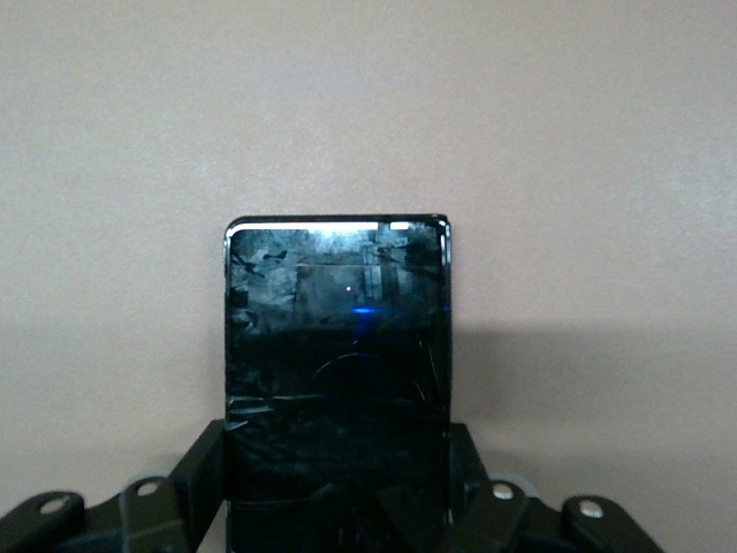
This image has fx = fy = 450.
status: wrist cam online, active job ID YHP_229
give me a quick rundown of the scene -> A glossy black phone-like slab with smudges and reflections stands upright between the black gripper fingers. Behind it is a plain beige surface with a soft shadow to the right. Nothing else stands out in view.
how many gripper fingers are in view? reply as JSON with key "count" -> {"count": 2}
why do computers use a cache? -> A cache keeps frequently used data close at hand so it can be read faster than from slower memory or storage.
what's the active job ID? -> It's YHP_229.
Less than 280 millimetres from the camera: is that where pixel (67, 487) is? -> Yes.
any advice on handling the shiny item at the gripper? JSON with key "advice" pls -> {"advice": "Hold it by its side edges with light, even force, and avoid pressing on or scraping the glossy face."}
